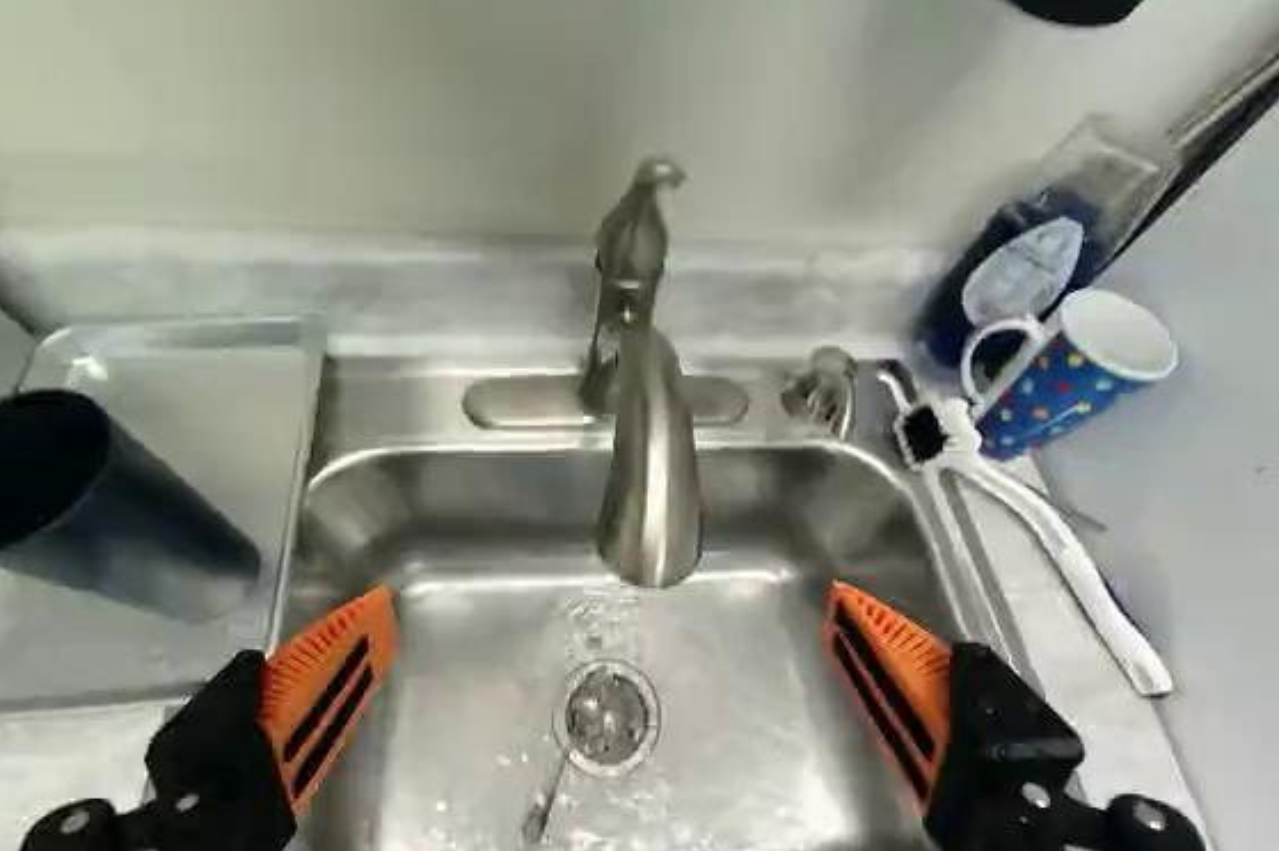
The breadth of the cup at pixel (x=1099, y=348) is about 8.8 cm.
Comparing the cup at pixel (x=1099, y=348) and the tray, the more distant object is the tray.
